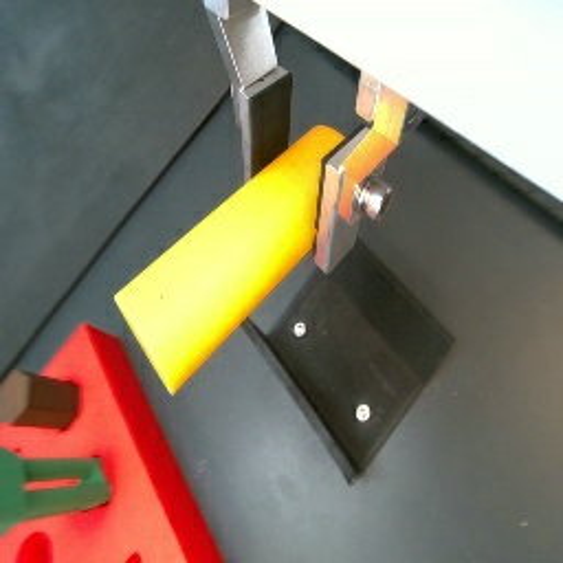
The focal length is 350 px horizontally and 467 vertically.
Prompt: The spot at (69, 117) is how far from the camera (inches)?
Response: About 14.5 in.

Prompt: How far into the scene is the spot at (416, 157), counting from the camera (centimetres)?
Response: About 32.9 cm.

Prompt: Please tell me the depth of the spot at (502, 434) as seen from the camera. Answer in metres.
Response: About 0.254 m.

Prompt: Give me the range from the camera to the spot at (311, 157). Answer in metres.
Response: About 0.154 m.

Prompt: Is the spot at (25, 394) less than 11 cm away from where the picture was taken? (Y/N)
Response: N.

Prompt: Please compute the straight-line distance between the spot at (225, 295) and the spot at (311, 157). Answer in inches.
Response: About 2.5 in.

